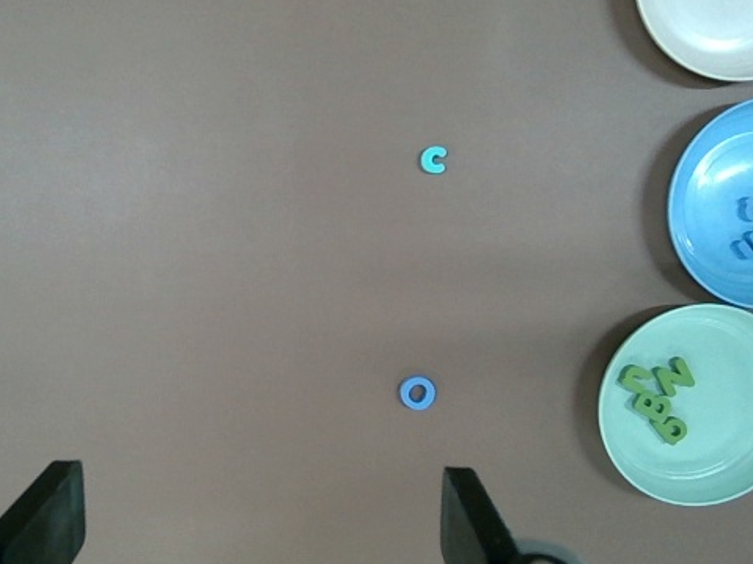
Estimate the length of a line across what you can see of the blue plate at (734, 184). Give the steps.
Physical size: about 18.2 cm
Edges: (734, 107), (734, 303)
Size in pixels = 303 - 107 = 196 px
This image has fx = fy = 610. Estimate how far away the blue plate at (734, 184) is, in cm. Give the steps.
Distance = focal length * physical size / size in pixels = 610 * 18.2 / 196 = 56.6 cm
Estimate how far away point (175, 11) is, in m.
0.562
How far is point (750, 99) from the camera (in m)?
0.548
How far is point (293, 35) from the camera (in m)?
0.565
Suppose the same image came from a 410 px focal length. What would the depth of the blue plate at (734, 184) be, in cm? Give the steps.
Distance = focal length * physical size / size in pixels = 410 * 18.2 / 196 = 38.1 cm
